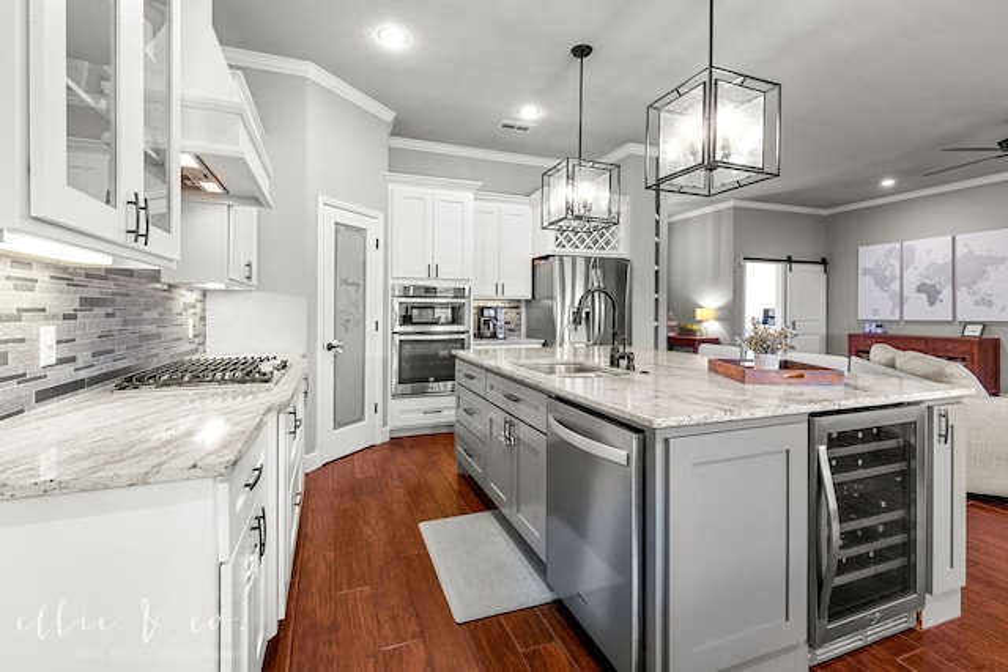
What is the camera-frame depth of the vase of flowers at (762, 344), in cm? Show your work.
Edges: (740, 338), (790, 351)
True size across the line of sight ≈ 21.5 cm
Size in the image = √((790 − 740)² + (351 − 338)²) = 52 px
Focal length ≈ 470 px
Distance from the camera = focal length × true size ÷ size in the image = 470 × 21.5 ÷ 52 = 194.3 cm
